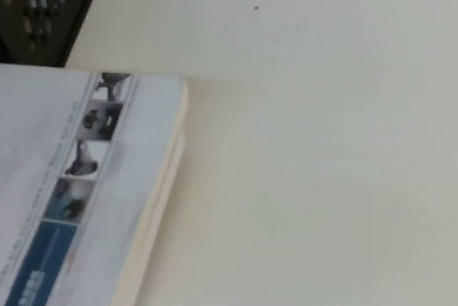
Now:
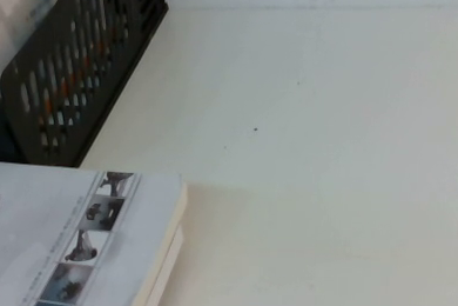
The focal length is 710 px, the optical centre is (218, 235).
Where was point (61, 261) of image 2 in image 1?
[62, 176]
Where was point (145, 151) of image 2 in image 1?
[138, 38]
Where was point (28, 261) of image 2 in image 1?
[27, 177]
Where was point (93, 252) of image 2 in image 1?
[93, 165]
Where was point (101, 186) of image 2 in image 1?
[97, 89]
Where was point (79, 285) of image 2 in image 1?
[82, 202]
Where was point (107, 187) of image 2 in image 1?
[103, 91]
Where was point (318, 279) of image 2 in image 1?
[327, 182]
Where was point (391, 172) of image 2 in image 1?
[404, 58]
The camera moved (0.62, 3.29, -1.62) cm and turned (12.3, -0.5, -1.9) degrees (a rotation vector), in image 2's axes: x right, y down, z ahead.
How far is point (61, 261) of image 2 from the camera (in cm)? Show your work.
Match in image 1: (62, 176)
Lens distortion: small
Without the rotation = (62, 176) rotated by (-12.3, 0.5, 1.9) degrees = (67, 324)
Parallax in y = 324 - 261 = 63 px
Pixels from centre = 324 - 235 = 89 px
Depth = (focal length · move down - pixels from centre · move ahead) / parallax = (710 · 3.29 - 89 · (-1.62)) / 63 = (2335.9 - (-144.18)) / 63 = 2480.08 / 63 = 39.4 cm
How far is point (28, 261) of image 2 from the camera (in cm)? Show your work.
Match in image 1: (27, 177)
Lens distortion: small
Without the rotation = (27, 177) rotated by (-12.3, 0.5, 1.9) degrees = (32, 324)
Parallax in y = 324 - 261 = 63 px
Pixels from centre = 324 - 235 = 89 px
Depth = (focal length · move down - pixels from centre · move ahead) / parallax = (710 · 3.29 - 89 · (-1.62)) / 63 = (2335.9 - (-144.18)) / 63 = 2480.08 / 63 = 39.4 cm
